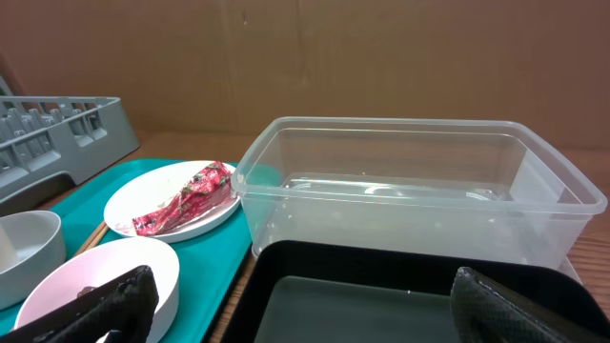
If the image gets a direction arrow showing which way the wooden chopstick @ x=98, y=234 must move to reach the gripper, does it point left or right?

Right.

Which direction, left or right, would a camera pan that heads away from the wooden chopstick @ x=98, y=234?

Right.

